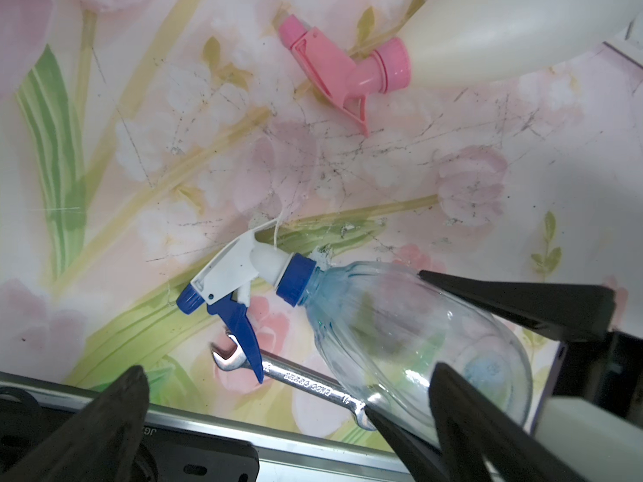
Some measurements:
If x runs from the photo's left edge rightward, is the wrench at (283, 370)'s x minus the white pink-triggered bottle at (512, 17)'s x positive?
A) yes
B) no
B
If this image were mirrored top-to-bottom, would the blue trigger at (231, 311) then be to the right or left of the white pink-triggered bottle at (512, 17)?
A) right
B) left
B
